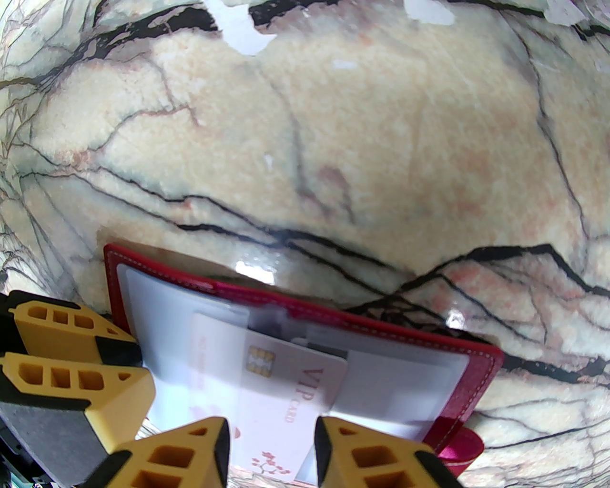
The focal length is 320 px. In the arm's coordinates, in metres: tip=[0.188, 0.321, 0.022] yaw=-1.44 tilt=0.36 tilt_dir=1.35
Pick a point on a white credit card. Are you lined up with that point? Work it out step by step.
White credit card: pixel (291, 383)
Where the gripper would land: (293, 382)
Error right in the image ≈ -0.001 m
Error up in the image ≈ -0.001 m
Image right, in the arm's axes = (cos(yaw), sin(yaw)) = (cos(-1.44), sin(-1.44)) = (0.130, -0.991)
Image up, in the arm's axes = (-sin(yaw), cos(yaw)) = (0.991, 0.130)
Move = error right * image right + error up * image up = -0.001 * (0.130, -0.991) + (-0.001) * (0.991, 0.130) = (-0.001, 0.001) m
Target = tip + move = (0.188, 0.321) + (-0.001, 0.001) = (0.187, 0.322) m
Distance to move = sqrt((-0.001)^2 + 0.001^2) = 0.001 m
Lined up (within 0.02 m)? 0.001 < 0.02, so yes
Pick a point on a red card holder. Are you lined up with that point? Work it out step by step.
Red card holder: pixel (458, 446)
Where the gripper would land: (293, 382)
Error right in the image ≈ 0.069 m
Error up in the image ≈ -0.028 m
Image right, in the arm's axes = (cos(yaw), sin(yaw)) = (cos(-1.44), sin(-1.44)) = (0.130, -0.991)
Image up, in the arm's axes = (-sin(yaw), cos(yaw)) = (0.991, 0.130)
Move = error right * image right + error up * image up = 0.069 * (0.130, -0.991) + (-0.028) * (0.991, 0.130) = (-0.019, -0.072) m
Target = tip + move = (0.188, 0.321) + (-0.019, -0.072) = (0.169, 0.249) m
Distance to move = sqrt((-0.019)^2 + (-0.072)^2) = 0.074 m
Lined up (within 0.02 m)? 0.074 >= 0.02, so no
